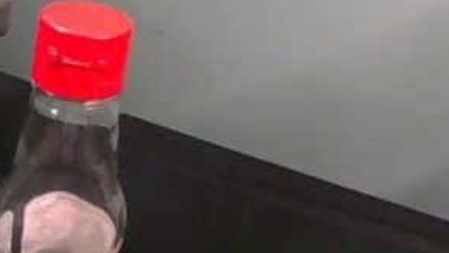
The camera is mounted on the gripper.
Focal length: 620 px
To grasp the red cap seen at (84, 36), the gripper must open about 28 mm.
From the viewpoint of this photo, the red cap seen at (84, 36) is 184 mm away.
